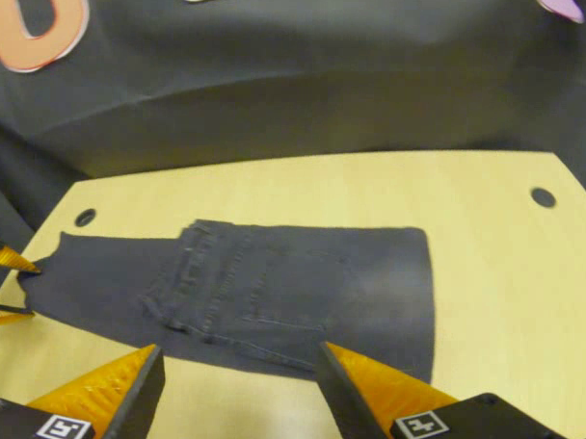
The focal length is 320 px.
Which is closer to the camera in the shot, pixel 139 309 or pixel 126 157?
pixel 139 309

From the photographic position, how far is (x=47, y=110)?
1.430 feet

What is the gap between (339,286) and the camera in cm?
33.6

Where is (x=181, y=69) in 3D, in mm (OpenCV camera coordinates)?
(-166, -276, 418)

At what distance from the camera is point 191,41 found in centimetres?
37.8

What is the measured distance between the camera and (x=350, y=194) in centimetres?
49.6

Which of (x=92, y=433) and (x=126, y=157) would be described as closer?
(x=92, y=433)

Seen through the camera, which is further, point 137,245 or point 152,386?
point 137,245

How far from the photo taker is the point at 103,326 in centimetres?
33.9

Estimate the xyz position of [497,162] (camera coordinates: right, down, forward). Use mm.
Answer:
(418, -128, 511)

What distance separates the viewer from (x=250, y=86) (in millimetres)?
443

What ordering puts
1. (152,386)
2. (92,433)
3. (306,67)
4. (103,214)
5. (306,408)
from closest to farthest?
1. (92,433)
2. (152,386)
3. (306,408)
4. (306,67)
5. (103,214)

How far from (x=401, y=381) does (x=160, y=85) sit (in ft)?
1.769

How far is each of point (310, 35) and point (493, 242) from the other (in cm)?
42.2

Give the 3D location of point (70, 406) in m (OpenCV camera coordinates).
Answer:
(-0.076, 0.078, 0.069)

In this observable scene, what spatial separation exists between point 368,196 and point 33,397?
0.625 meters

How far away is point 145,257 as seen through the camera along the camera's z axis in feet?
1.422

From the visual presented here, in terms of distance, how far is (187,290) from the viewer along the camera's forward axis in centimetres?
32.2

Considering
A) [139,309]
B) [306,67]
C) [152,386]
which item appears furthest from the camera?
[306,67]

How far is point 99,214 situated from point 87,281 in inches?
8.24

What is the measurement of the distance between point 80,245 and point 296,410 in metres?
0.495

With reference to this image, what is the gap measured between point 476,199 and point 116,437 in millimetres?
547

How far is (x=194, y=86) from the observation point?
1.449ft
